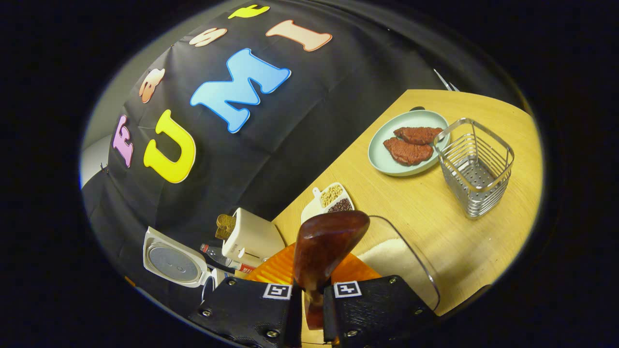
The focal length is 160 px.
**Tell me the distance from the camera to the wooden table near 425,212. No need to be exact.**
~19 cm

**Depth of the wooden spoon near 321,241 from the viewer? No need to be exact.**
~6 cm

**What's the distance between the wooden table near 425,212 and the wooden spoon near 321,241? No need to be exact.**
~22 cm

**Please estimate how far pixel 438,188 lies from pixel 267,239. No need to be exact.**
~40 cm

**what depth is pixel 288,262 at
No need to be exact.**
~10 cm

